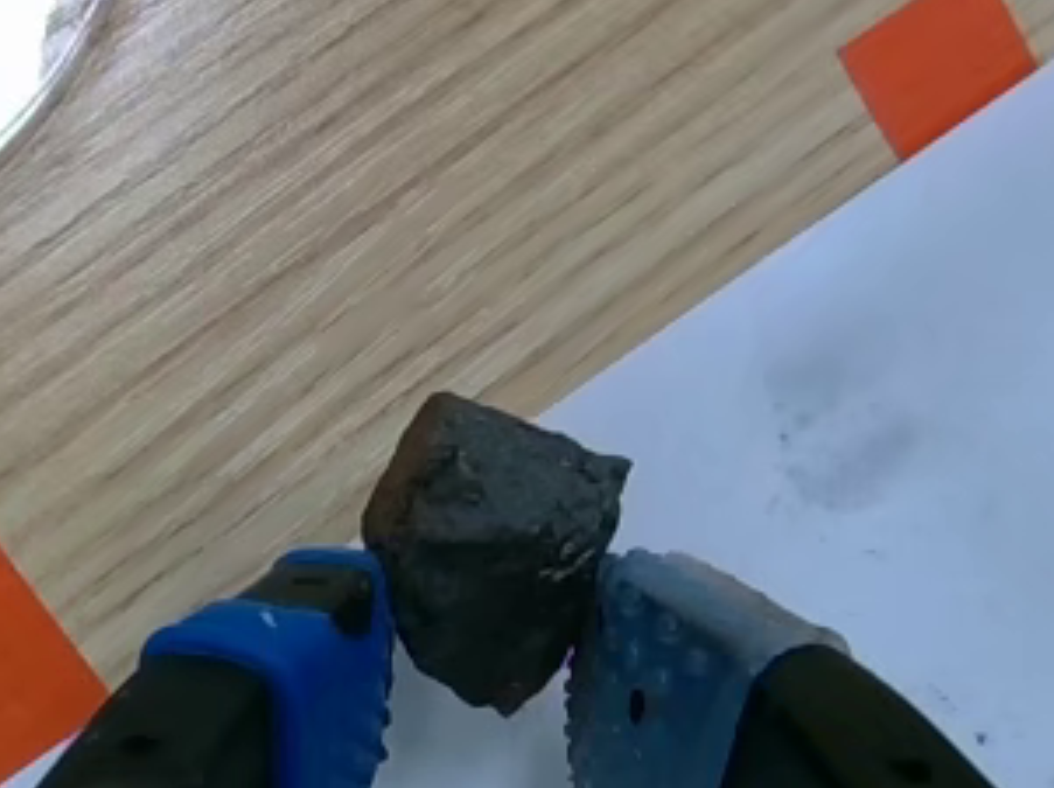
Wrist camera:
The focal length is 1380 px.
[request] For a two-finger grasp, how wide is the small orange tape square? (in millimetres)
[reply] 13 millimeters
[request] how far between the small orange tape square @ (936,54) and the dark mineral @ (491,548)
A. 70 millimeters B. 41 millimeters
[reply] A.
